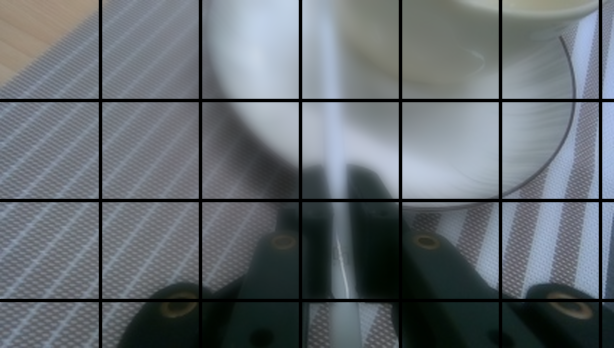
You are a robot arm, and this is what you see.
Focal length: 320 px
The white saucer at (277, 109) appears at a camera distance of 154 mm.
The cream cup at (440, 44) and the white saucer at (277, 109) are 76 mm apart.
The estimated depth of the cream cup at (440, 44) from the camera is 121 mm.
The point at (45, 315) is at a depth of 119 mm.
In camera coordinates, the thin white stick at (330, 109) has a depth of 131 mm.
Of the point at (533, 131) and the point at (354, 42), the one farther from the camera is the point at (354, 42).
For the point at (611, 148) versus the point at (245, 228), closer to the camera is the point at (245, 228).
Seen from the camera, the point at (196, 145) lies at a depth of 153 mm.
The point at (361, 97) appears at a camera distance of 166 mm.
